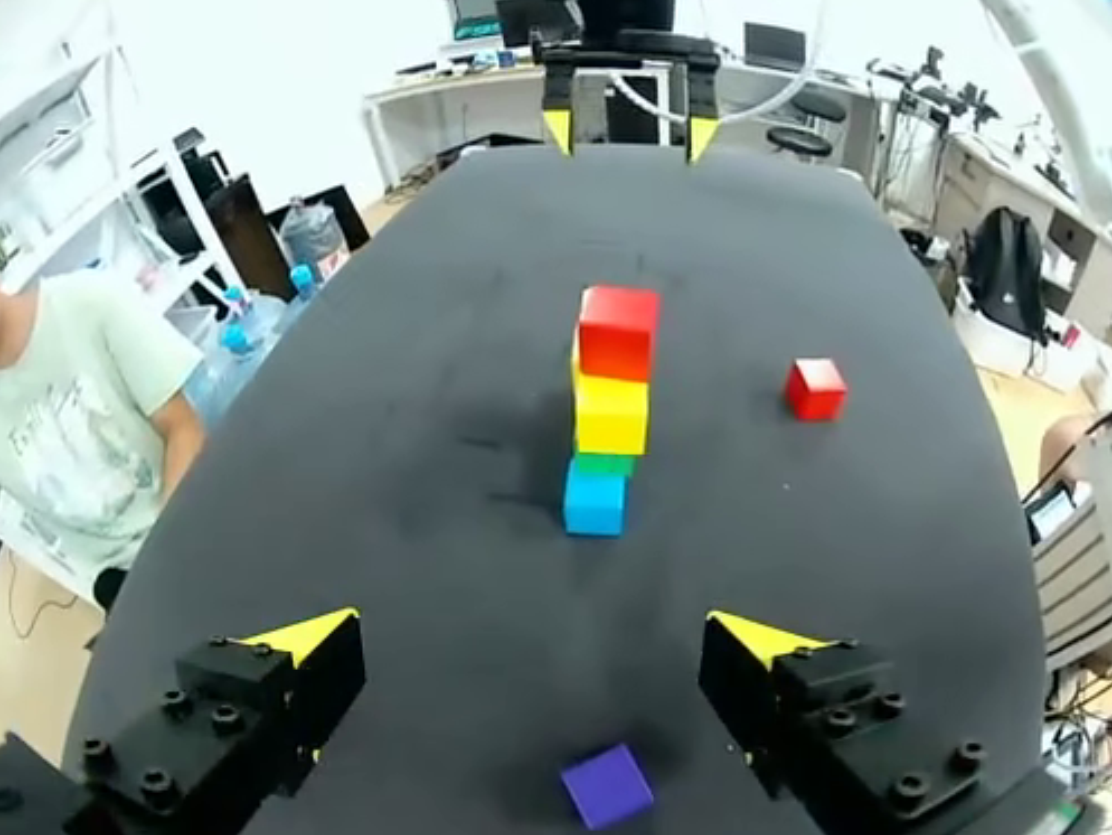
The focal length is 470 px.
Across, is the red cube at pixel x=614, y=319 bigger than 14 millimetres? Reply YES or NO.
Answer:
YES
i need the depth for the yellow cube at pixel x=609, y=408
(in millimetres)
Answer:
approx. 199 millimetres
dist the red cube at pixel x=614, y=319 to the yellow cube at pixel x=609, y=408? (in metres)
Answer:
approx. 0.038 metres
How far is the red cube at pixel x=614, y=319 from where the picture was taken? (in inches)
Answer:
approx. 7.4 inches
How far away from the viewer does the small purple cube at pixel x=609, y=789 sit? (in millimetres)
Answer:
approx. 154 millimetres
